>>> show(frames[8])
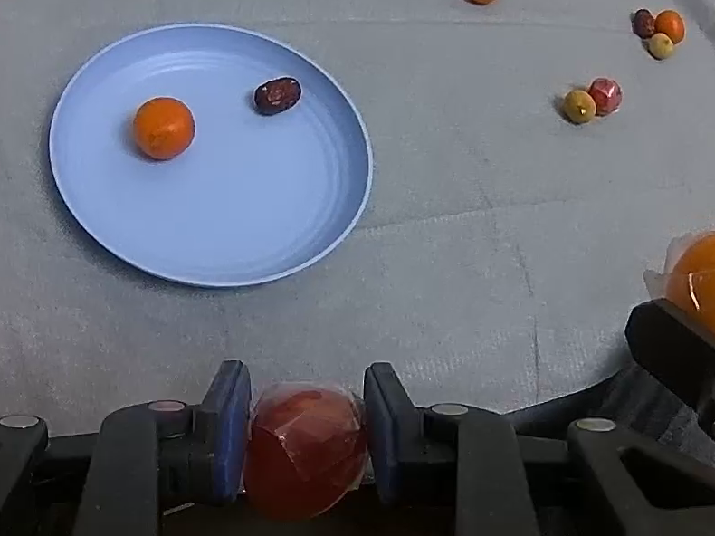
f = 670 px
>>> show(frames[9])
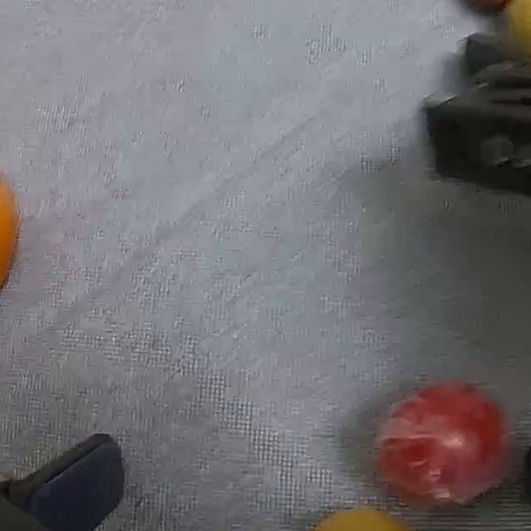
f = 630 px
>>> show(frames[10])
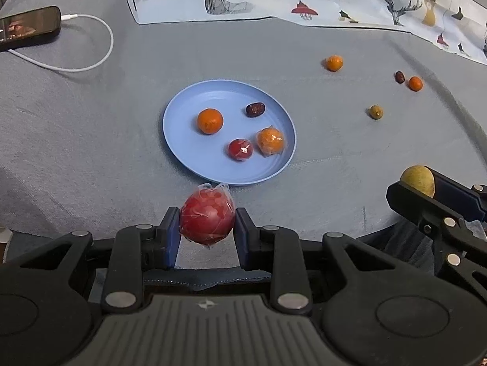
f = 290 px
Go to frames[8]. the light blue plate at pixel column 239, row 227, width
Best guess: 7.9 in.
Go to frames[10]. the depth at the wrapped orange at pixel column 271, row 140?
Estimated at 16.1 in.
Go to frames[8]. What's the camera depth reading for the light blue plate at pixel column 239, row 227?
15.8 in or so.
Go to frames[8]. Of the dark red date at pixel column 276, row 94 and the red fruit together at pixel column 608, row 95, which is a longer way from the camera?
The red fruit together.
